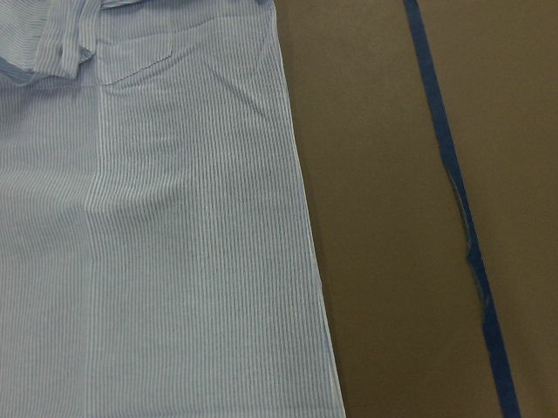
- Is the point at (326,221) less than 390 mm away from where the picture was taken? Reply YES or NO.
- YES
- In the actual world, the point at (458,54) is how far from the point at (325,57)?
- roughly 91 mm
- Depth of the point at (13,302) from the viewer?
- It's 277 mm away.
